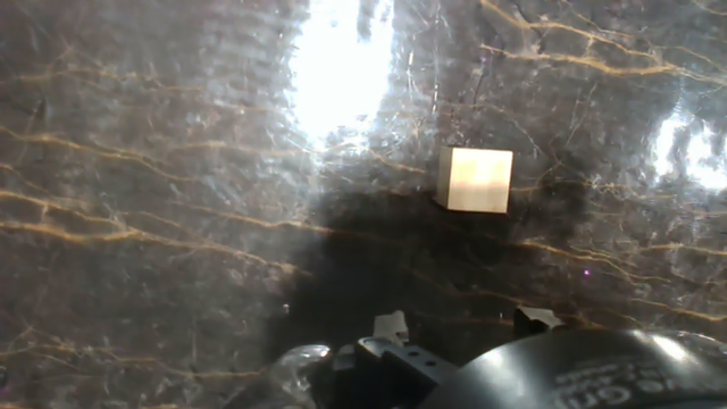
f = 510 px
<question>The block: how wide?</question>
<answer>0.036 m</answer>
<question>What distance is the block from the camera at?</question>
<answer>0.247 m</answer>
